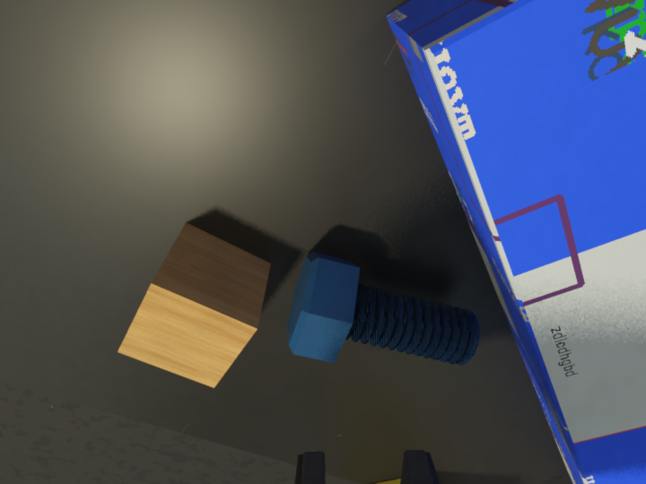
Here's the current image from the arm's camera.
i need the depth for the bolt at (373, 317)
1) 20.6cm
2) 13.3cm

2) 13.3cm

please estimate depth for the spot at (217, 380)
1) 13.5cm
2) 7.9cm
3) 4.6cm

1) 13.5cm

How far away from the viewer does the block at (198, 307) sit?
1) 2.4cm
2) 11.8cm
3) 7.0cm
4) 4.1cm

2) 11.8cm

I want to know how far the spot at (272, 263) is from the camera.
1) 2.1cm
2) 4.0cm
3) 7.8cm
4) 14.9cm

4) 14.9cm

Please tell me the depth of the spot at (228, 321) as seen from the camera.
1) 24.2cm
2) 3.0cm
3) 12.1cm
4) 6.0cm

3) 12.1cm

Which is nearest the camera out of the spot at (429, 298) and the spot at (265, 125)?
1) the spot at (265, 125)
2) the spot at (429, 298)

1) the spot at (265, 125)

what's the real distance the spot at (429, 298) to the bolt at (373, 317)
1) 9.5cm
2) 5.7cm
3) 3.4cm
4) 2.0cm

3) 3.4cm

